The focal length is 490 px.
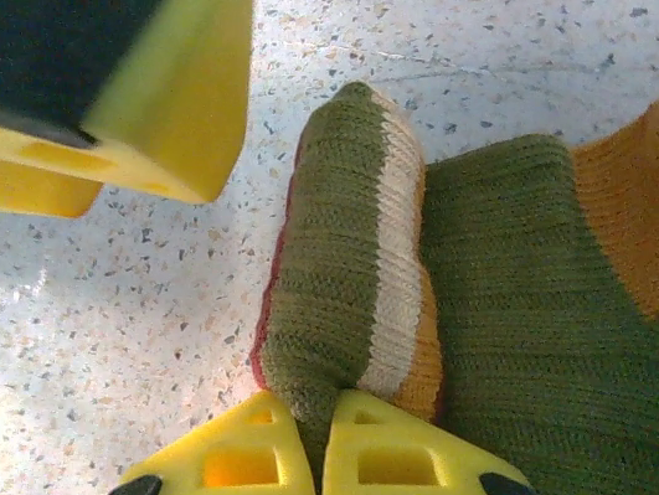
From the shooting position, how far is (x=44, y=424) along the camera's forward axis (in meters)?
0.146

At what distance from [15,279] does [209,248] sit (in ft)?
0.277

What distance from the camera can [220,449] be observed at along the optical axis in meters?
0.070

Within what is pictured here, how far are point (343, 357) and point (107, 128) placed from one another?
5.5 cm

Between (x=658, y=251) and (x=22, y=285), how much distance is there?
0.627 feet

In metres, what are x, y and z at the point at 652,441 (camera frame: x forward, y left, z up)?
(0.086, -0.056, -0.034)

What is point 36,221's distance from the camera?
181 mm

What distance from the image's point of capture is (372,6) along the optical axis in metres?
0.157

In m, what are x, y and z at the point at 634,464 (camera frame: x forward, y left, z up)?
(0.086, -0.053, -0.038)

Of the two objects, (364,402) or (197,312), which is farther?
(197,312)

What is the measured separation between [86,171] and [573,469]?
94mm

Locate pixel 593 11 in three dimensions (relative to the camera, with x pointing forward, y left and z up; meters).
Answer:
(0.128, -0.069, 0.062)

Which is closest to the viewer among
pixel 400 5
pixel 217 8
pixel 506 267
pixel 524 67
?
pixel 217 8

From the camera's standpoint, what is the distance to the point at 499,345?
10.0 cm

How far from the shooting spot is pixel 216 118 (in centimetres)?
6.4

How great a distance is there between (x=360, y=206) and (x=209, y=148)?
34mm

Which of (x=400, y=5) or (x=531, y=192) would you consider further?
(x=400, y=5)

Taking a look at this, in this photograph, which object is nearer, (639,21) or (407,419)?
(407,419)

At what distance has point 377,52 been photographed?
0.149 m

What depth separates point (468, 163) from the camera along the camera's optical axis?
0.383 ft

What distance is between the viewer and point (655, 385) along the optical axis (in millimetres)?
89

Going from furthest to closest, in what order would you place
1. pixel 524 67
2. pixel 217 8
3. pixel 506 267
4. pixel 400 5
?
pixel 400 5 > pixel 524 67 > pixel 506 267 > pixel 217 8
